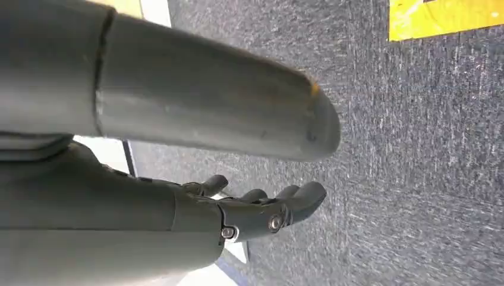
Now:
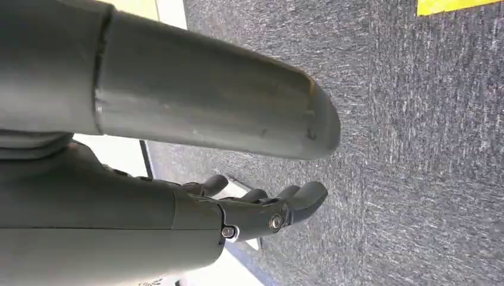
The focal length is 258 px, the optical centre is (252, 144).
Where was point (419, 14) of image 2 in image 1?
[391, 39]
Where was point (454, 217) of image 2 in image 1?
[430, 228]
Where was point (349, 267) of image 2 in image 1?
[334, 278]
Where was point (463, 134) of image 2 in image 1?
[434, 150]
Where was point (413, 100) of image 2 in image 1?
[388, 118]
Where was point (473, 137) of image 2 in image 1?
[443, 152]
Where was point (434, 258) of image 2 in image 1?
[413, 267]
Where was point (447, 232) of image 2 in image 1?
[424, 242]
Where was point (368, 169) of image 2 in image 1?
[350, 182]
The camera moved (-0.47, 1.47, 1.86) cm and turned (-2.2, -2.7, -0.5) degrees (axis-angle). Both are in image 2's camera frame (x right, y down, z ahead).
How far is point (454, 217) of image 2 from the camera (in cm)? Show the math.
Match in image 1: (430, 228)
Lens distortion: small
Without the rotation = (430, 228) rotated by (2.2, 2.7, 0.5) degrees = (446, 221)
Shift in x = 446 - 454 = -8 px, too small to triangulate
Depth by eye ≈ 52.6 cm
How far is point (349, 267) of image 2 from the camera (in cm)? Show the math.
Match in image 1: (334, 278)
Lens distortion: small
Without the rotation = (334, 278) rotated by (2.2, 2.7, 0.5) degrees = (345, 268)
Shift in x = 345 - 349 = -4 px, too small to triangulate
Depth by eye ≈ 80.5 cm
